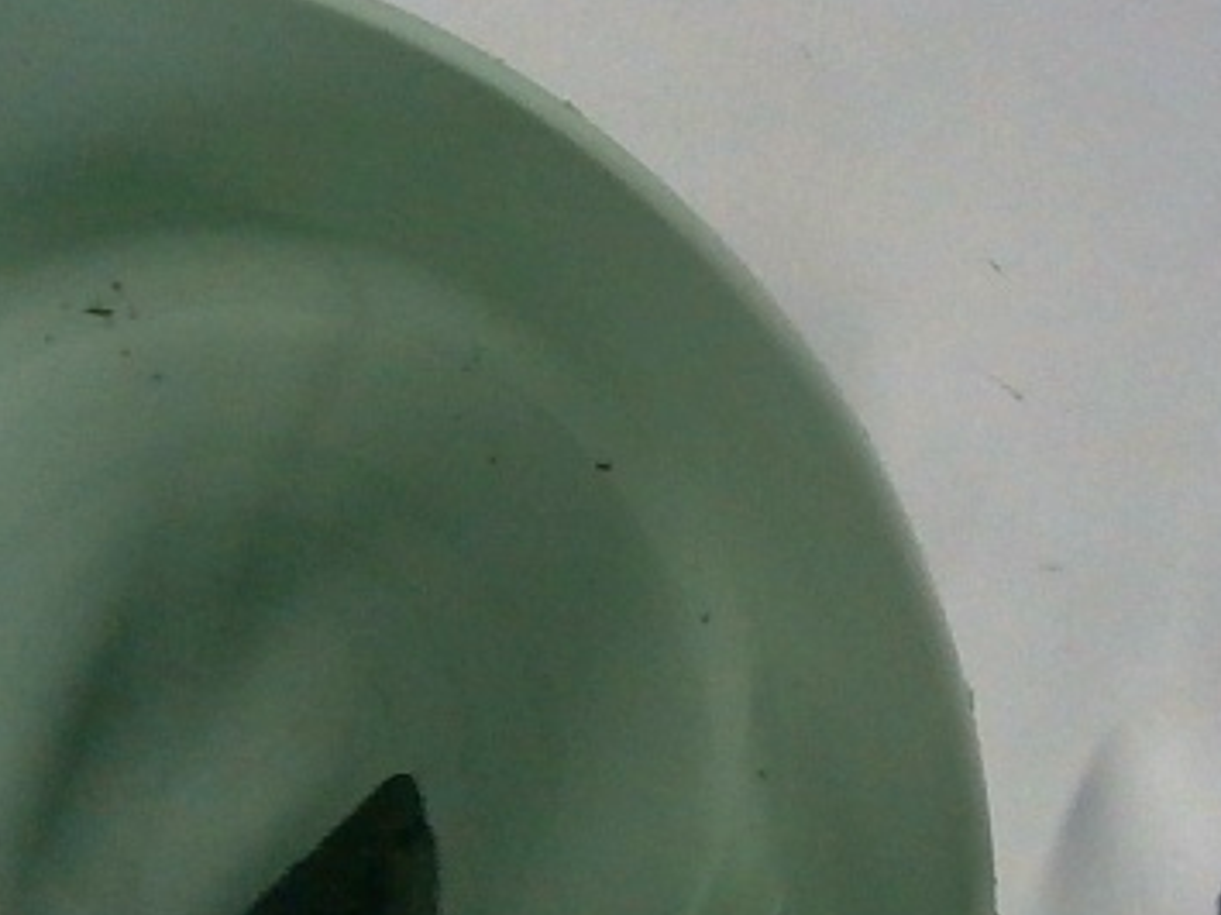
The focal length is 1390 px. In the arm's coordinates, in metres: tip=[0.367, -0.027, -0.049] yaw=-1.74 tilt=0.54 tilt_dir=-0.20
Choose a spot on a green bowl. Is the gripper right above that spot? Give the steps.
Green bowl: at (232, 517)
Spot straight below the gripper: (808, 788)
Error right in the picture ≈ -0.053 m
Error up in the picture ≈ 0.022 m
Picture right, in the arm's axes = (cos(yaw), sin(yaw)) = (cos(-1.74), sin(-1.74)) = (-0.168, -0.986)
Picture up, in the arm's axes = (-sin(yaw), cos(yaw)) = (0.986, -0.168)
Move = error right × picture right + error up × picture up = -0.053 × (-0.168, -0.986) + 0.022 × (0.986, -0.168) = (0.031, 0.049) m
Target = tip + move = (0.367, -0.027) + (0.031, 0.049) = (0.398, 0.022) m
Distance to move = √(0.031² + 0.049²) = 0.058 m
Lined up (within 0.02 m)? 0.058 ≥ 0.02, so no
